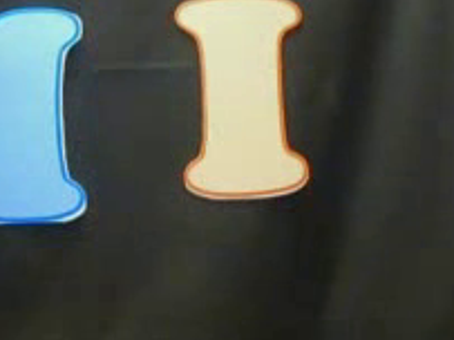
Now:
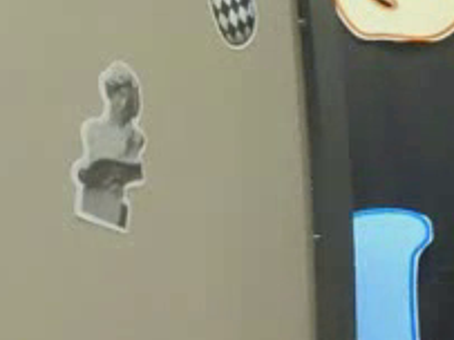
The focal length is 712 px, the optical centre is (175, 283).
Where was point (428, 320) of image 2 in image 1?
[73, 115]
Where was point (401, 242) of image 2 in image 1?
[50, 39]
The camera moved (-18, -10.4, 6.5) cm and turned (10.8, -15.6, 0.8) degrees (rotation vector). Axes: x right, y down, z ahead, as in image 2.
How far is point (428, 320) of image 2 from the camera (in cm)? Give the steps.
Same point in image 1: (73, 115)
Lens distortion: too large to triangulate
Depth by eye ≈ 77.3 cm
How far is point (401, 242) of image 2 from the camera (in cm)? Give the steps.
Same point in image 1: (50, 39)
Lens distortion: too large to triangulate
Depth by eye ≈ 78.4 cm
